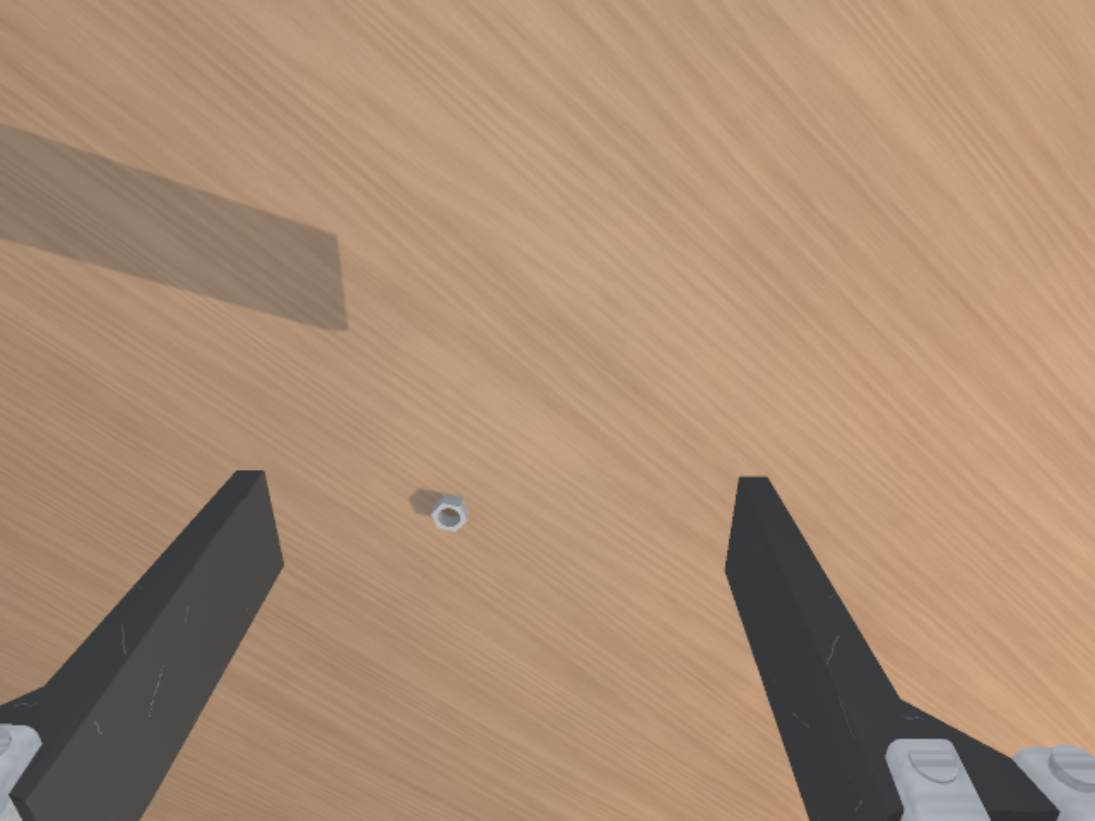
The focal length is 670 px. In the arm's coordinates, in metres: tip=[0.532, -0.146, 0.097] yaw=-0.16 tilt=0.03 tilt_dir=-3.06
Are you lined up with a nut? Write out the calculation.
Nut: pixel (450, 520)
Going straight down, the gripper lands at: (525, 387)
Offset right in the image ≈ -0.023 m
Offset up in the image ≈ -0.045 m
Image right, in the arm's axes = (cos(yaw), sin(yaw)) = (cos(-0.16), sin(-0.16)) = (0.987, -0.159)
Image up, in the arm's axes = (-sin(yaw), cos(yaw)) = (0.159, 0.987)
Move = offset right × image right + offset up × image up = -0.023 × (0.987, -0.159) + (-0.045) × (0.159, 0.987) = (-0.030, -0.041) m
Goal = tip + move = (0.532, -0.146) + (-0.030, -0.041) = (0.502, -0.187) m
Distance to move = √((-0.030)² + (-0.041)²) = 0.051 m
Lined up (within 0.02 m)? 0.051 ≥ 0.02, so no
